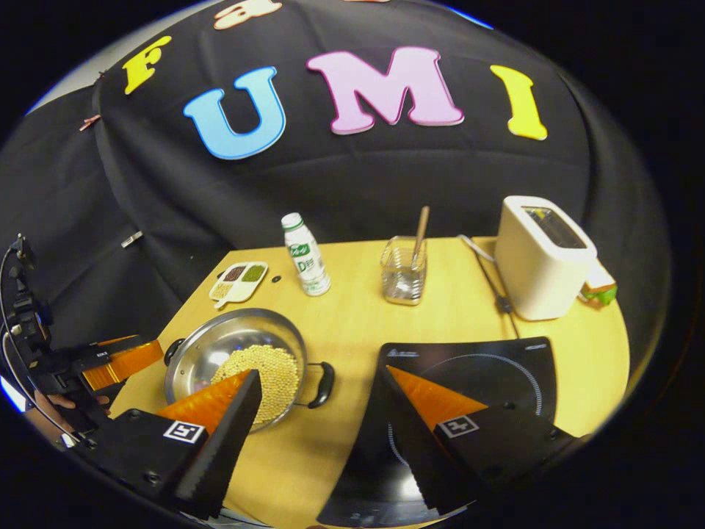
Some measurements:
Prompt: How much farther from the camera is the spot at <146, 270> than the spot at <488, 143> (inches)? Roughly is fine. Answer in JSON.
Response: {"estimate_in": 11}

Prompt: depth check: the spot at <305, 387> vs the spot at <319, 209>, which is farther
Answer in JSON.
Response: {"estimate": "spot at <319, 209>"}

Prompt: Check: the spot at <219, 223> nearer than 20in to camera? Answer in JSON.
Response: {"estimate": false}

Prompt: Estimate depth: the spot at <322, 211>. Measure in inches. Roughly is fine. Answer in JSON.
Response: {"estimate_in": 30}

